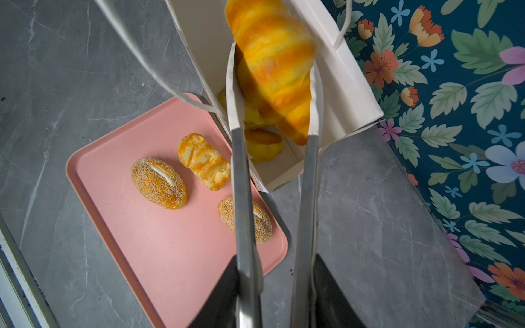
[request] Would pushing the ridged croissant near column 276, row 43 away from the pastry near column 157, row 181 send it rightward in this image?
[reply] Yes
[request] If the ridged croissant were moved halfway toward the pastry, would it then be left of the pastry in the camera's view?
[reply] No
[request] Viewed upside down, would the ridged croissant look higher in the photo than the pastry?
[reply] No
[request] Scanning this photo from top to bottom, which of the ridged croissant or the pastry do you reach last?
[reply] The pastry
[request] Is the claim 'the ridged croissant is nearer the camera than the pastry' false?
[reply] No
